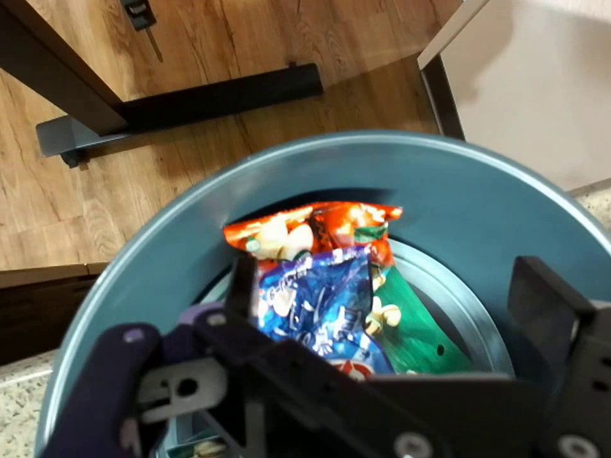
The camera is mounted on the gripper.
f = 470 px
Input: Camera distance of the spot at (x=41, y=373)?
A) 31.9 cm
B) 126.0 cm
C) 63.4 cm
Output: A)
Input: For this image, determine the depth of the spot at (x=45, y=241).
A) 62.4 cm
B) 18.4 cm
C) 115.1 cm
D) 33.9 cm
Output: C)
Input: Judging from the image, how far is the spot at (x=23, y=46) from the spot at (x=466, y=93)?
A) 86.3 cm
B) 57.2 cm
Output: A)
Input: Please report the distance between the lens and the spot at (x=377, y=195).
A) 14.8 cm
B) 45.5 cm
C) 80.0 cm
D) 25.9 cm
Output: D)
Input: Which is the more distant of the spot at (x=155, y=261) and the spot at (x=23, y=46)?
A) the spot at (x=155, y=261)
B) the spot at (x=23, y=46)
Output: B)
Input: What's the camera's distance to the spot at (x=466, y=93)?
A) 105.9 cm
B) 65.5 cm
Output: A)
